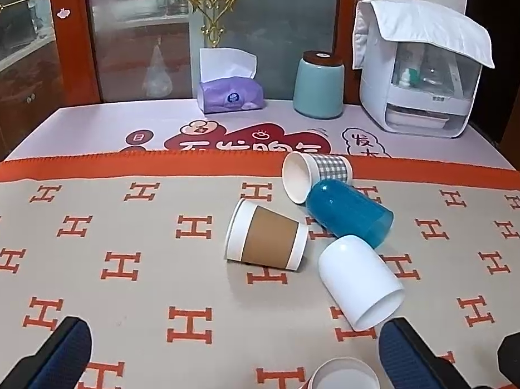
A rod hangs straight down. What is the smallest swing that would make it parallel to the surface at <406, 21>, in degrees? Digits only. 40
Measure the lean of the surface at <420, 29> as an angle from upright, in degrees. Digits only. 40
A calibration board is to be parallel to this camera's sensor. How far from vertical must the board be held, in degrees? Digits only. 37
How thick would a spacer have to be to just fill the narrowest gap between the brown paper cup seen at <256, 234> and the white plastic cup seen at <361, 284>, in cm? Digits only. 2
